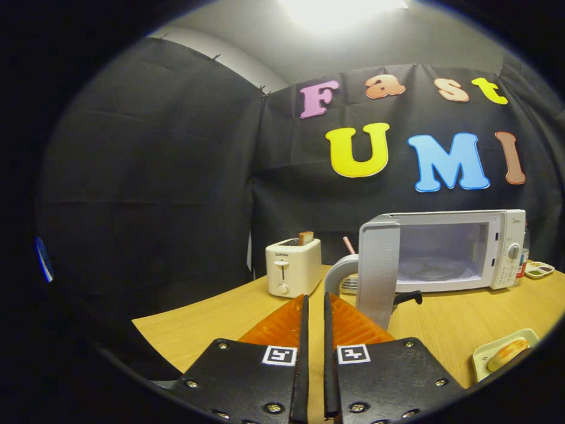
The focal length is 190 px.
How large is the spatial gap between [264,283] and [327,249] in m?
0.35

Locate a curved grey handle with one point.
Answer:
[337, 275]

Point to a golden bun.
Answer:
[508, 352]

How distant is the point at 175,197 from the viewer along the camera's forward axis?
28.28 inches

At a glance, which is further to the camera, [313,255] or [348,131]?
[348,131]

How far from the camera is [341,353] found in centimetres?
5.8

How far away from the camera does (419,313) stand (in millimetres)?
267

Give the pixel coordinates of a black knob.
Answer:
(409,297)

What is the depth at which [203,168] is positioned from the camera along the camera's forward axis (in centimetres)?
83.0

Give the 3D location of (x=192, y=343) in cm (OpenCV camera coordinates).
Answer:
(-20.5, 29.7, 27.3)

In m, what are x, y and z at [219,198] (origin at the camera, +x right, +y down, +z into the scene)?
(-0.307, -0.074, 0.894)

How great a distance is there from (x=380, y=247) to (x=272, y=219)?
34.86 inches

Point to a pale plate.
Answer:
(480, 360)

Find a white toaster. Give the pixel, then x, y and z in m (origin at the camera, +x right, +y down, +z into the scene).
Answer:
(292,267), at (0.023, 0.166, 0.483)

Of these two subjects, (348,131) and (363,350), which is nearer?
(363,350)

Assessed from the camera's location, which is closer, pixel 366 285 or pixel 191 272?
pixel 366 285

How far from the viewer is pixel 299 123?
0.97m

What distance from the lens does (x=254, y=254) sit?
3.453 feet

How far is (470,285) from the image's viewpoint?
25.6 centimetres

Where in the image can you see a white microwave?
[503, 247]

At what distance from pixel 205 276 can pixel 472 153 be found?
4.305 feet

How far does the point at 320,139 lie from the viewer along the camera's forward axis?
88.8 cm

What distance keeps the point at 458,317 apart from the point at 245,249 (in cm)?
95.4
